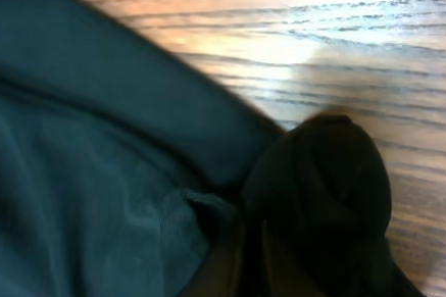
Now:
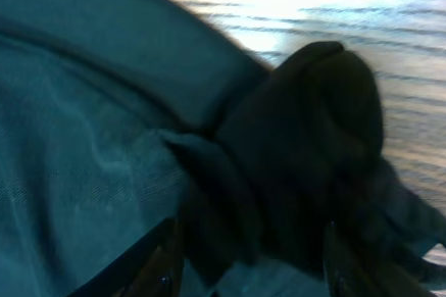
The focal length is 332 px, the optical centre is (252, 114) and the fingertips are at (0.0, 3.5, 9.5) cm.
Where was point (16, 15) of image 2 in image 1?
[66, 83]
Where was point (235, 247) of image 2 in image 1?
out of view
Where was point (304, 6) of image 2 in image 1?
[321, 82]
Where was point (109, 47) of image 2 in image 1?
[146, 112]
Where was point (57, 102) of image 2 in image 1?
[95, 161]
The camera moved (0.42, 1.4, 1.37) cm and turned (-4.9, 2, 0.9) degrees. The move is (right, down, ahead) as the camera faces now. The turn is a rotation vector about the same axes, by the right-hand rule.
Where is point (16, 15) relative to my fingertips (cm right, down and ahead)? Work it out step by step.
Same point in image 1: (66, 83)
Lens distortion: small
Without the rotation = (66, 83) rotated by (4.9, -2, -0.9) degrees = (47, 56)
Parallax in y = 56 − 15 = 41 px
Pixels from centre = 56 − 114 = -58 px
Depth = (focal length × move down − pixels from centre × move ahead) ÷ parallax = (332 × 1.4 − (-58) × 1.37) ÷ 41 = (464.8 − (-79.46)) ÷ 41 = 544.26 ÷ 41 = 13.3 cm
Right of the camera = (x − centre x) × depth ÷ focal length = (16 − 252) × 13.3 ÷ 332 = -9.5 cm
Down from the camera = (y − centre y) × depth ÷ focal length = (15 − 114) × 13.3 ÷ 332 = -4.0 cm
From the fingertips = (right, down, depth) − fingertips = (-9.5, -4.0, 13.3) − (0.0, 3.5, 9.5) = (-9.5, -7.5, 3.8) cm
Between the fingers? no
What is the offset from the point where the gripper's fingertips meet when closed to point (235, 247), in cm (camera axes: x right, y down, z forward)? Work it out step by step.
Same point in image 1: out of view, so can't triangulate
Depth ≈ 11.0 cm
Right of the camera = (x − centre x) × depth ÷ focal length = (235 − 252) × 11.0 ÷ 332 = -0.6 cm
Down from the camera = (y − centre y) × depth ÷ focal length = (247 − 114) × 11.0 ÷ 332 = 4.4 cm
From the fingertips = (right, down, depth) − fingertips = (-0.6, 4.4, 11.0) − (0.0, 3.5, 9.5) = (-0.6, 0.9, 1.5) cm
Between the fingers? maybe
